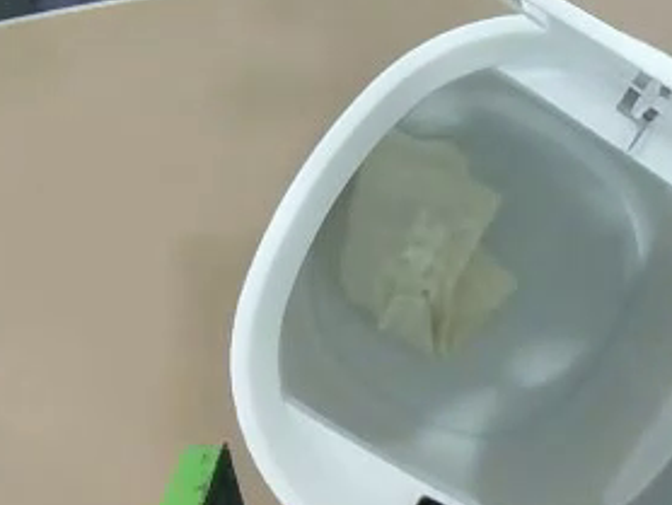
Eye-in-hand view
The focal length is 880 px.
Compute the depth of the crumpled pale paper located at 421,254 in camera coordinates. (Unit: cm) Looks like 30.2 centimetres.
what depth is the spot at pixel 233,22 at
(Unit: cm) It's 31.0 centimetres away.
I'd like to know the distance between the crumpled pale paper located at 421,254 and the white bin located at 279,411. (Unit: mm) That's roughly 125 millimetres.
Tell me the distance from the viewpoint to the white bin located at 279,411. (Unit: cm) It's 18.9 centimetres away.
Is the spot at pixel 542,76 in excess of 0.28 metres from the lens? no
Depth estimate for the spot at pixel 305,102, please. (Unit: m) About 0.311 metres.
